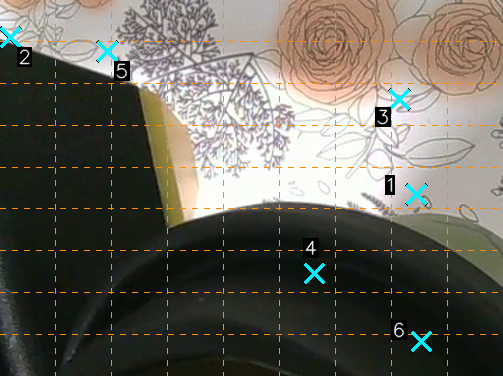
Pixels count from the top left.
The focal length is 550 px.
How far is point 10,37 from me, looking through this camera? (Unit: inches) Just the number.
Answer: 10.0
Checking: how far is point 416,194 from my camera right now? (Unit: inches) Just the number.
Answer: 6.6
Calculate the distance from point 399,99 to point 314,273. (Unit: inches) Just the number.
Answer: 4.5
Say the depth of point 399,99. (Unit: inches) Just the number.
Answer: 6.7
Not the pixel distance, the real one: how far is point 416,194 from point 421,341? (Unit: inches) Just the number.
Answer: 4.5
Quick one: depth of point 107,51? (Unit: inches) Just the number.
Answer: 8.9
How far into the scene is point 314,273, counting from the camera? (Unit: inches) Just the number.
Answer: 2.7
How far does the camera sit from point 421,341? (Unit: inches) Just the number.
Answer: 2.4
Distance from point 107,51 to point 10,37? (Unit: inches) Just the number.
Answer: 2.2
